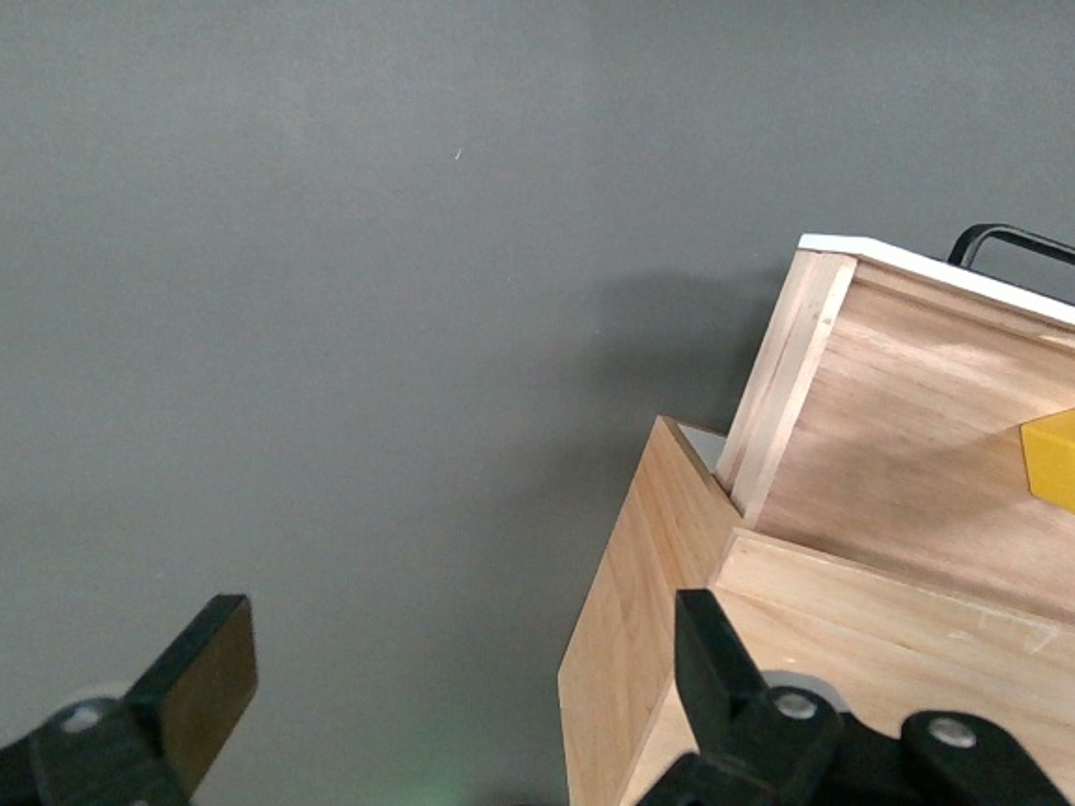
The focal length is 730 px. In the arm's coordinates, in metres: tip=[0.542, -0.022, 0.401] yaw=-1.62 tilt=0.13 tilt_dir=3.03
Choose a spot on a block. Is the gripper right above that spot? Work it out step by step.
Block: pixel (1061, 443)
Where the gripper would land: (504, 331)
Offset right in the picture: about 0.328 m
Offset up in the picture: about -0.044 m
Picture right, in the arm's axes = (cos(yaw), sin(yaw)) = (cos(-1.62), sin(-1.62)) = (-0.049, -0.999)
Picture up, in the arm's axes = (-sin(yaw), cos(yaw)) = (0.999, -0.049)
Move = offset right * picture right + offset up * picture up = 0.328 * (-0.049, -0.999) + (-0.044) * (0.999, -0.049) = (-0.060, -0.326) m
Target = tip + move = (0.542, -0.022) + (-0.060, -0.326) = (0.482, -0.348) m
Length of the move = sqrt((-0.060)^2 + (-0.326)^2) = 0.331 m
Lined up (within 0.02 m)? 0.331 >= 0.02, so no
